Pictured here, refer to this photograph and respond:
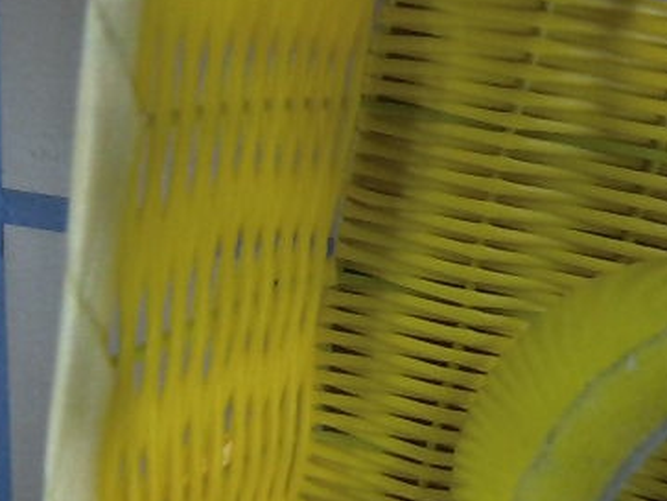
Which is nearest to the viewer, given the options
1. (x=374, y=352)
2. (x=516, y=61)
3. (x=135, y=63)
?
(x=135, y=63)

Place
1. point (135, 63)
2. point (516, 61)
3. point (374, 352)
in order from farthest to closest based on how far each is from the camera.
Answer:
1. point (374, 352)
2. point (516, 61)
3. point (135, 63)

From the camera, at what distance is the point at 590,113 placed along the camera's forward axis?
0.193m

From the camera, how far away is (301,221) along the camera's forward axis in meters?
0.203

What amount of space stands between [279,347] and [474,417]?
50 millimetres

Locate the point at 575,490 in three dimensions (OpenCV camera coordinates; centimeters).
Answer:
(4.3, 4.2, 14.9)

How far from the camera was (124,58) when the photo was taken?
0.494ft

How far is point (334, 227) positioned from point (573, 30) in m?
0.073

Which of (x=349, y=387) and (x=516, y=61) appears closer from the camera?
(x=516, y=61)

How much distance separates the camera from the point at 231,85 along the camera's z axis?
17.2 centimetres

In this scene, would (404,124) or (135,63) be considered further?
(404,124)

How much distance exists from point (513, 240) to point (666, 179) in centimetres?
3.8

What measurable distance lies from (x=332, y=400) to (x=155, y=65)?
0.106 m

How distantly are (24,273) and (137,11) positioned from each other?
4.66 inches

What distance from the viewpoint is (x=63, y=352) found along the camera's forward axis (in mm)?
165

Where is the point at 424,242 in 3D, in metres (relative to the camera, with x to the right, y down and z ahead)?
(0.022, -0.002, 0.209)

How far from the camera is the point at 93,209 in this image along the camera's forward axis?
0.157 meters

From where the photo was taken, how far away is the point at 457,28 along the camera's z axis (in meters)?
0.194

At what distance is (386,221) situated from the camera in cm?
21.0

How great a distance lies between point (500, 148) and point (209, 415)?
92 mm

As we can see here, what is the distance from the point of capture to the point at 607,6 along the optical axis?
186 mm

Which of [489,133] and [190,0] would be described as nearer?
[190,0]

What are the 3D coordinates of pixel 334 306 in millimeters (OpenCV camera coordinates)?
(0, 14, 220)
